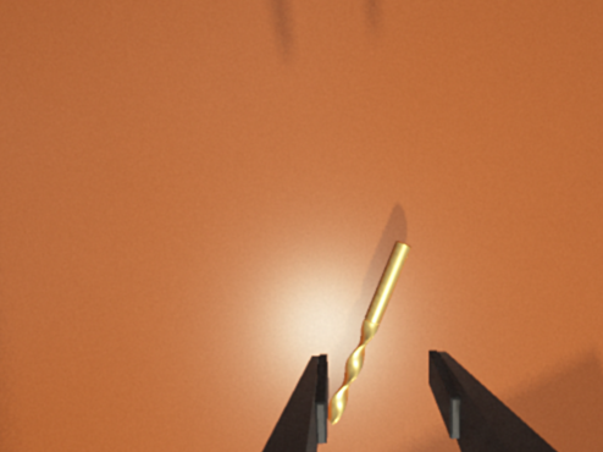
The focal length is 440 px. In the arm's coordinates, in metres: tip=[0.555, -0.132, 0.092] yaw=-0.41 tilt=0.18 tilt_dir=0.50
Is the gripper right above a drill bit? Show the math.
Drill bit: pixel (370, 326)
Where the gripper would land: (355, 328)
Error right in the picture ≈ 0.005 m
Error up in the picture ≈ 0.001 m
Picture right, in the arm's axes = (cos(yaw), sin(yaw)) = (cos(-0.41), sin(-0.41)) = (0.917, -0.399)
Picture up, in the arm's axes = (-sin(yaw), cos(yaw)) = (0.399, 0.917)
Move = error right · picture right + error up · picture up = 0.005 · (0.917, -0.399) + 0.001 · (0.399, 0.917) = (0.005, -0.001) m
Target = tip + move = (0.555, -0.132) + (0.005, -0.001) = (0.560, -0.133) m
Distance to move = √(0.005² + (-0.001)²) = 0.005 m
Lined up (within 0.02 m)? 0.005 < 0.02, so yes
